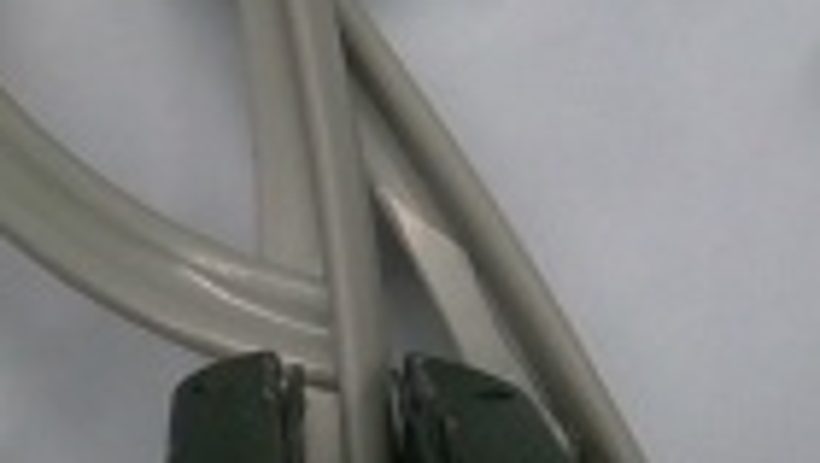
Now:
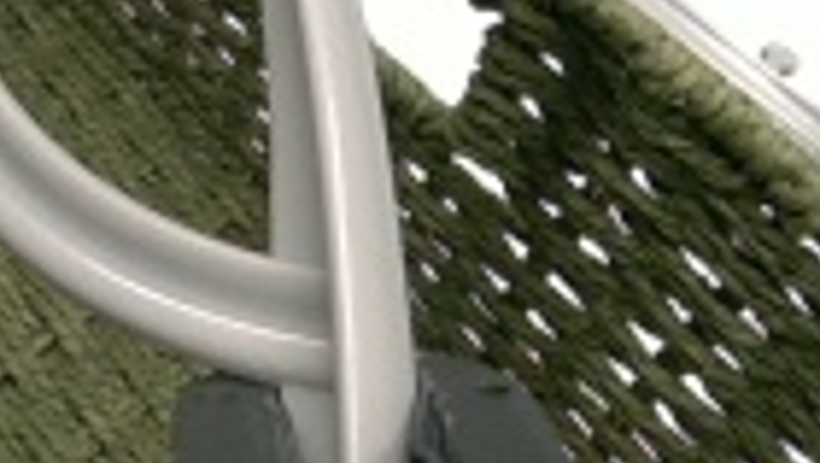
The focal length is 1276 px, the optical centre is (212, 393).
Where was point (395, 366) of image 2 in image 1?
moved
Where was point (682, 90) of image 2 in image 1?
out of view
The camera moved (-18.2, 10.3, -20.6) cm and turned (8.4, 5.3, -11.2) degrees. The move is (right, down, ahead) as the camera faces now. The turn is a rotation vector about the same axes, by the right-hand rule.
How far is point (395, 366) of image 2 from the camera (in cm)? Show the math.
In image 1: it moved, so can't triangulate
Depth by eye ≈ 9.8 cm
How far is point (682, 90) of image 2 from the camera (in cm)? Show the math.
In image 1: out of view, so can't triangulate
Depth by eye ≈ 17.0 cm
